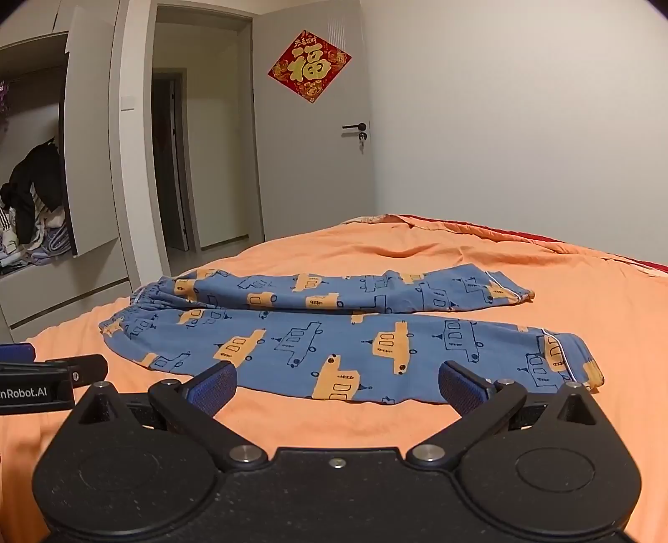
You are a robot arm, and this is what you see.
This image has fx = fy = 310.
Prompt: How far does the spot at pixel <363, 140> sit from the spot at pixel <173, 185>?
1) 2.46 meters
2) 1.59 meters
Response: 1)

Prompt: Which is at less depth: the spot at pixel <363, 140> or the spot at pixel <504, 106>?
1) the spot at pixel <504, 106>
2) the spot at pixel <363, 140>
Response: 1)

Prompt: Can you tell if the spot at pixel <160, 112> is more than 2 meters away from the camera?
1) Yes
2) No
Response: 1)

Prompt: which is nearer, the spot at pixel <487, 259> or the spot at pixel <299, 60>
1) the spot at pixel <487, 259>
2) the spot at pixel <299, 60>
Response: 1)

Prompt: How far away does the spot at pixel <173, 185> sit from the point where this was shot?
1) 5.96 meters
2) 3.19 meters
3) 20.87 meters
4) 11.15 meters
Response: 2)

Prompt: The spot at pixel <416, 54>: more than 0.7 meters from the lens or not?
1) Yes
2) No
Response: 1)

